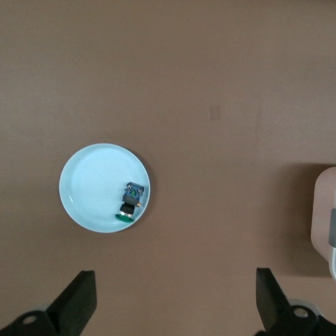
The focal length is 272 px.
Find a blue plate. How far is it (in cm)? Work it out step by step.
Pixel: (92, 189)
Endpoints: (58, 188), (149, 188)
Size in the image = 149 - 58 = 91 px
True size ~ 18.5 cm
Distance = focal length * true size / size in the image = 272 * 18.5 / 91 = 55.3 cm
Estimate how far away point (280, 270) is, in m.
0.605
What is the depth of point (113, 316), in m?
0.598
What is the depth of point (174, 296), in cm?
60.0
